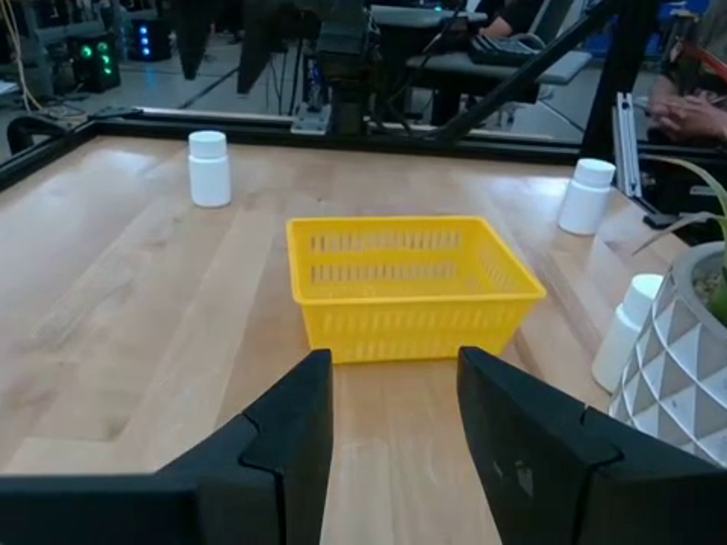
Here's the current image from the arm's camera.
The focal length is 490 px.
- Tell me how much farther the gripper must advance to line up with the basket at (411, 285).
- 26.8 cm
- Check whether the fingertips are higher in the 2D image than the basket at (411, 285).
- No
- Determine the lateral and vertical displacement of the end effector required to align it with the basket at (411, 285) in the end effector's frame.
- Right 4.0 cm and down 8.3 cm
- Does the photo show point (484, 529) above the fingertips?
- No
